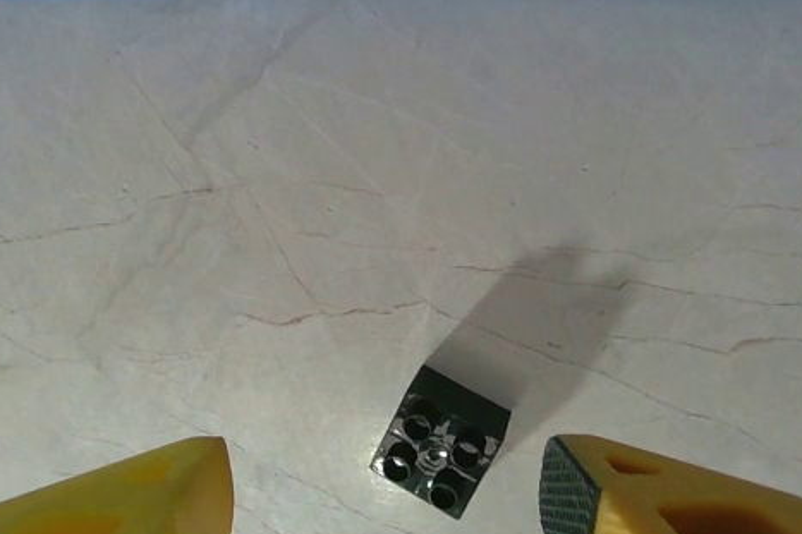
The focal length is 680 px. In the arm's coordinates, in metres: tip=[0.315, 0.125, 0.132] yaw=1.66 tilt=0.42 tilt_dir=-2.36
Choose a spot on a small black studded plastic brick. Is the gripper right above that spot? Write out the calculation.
Small black studded plastic brick: at (440, 447)
Where the gripper would land: (494, 280)
Offset right in the picture ~ -0.013 m
Offset up in the picture ~ -0.048 m
Picture right, in the arm's axes = (cos(yaw), sin(yaw)) = (cos(1.66), sin(1.66)) = (-0.089, 0.996)
Picture up, in the arm's axes = (-sin(yaw), cos(yaw)) = (-0.996, -0.089)
Move = offset right * picture right + offset up * picture up = -0.013 * (-0.089, 0.996) + (-0.048) * (-0.996, -0.089) = (0.049, -0.009) m
New position = tip + move = (0.315, 0.125) + (0.049, -0.009) = (0.364, 0.116) m
Distance to move = sqrt(0.049**2 + (-0.009)**2) = 0.050 m
Lined up (within 0.02 m)? 0.050 >= 0.02, so no
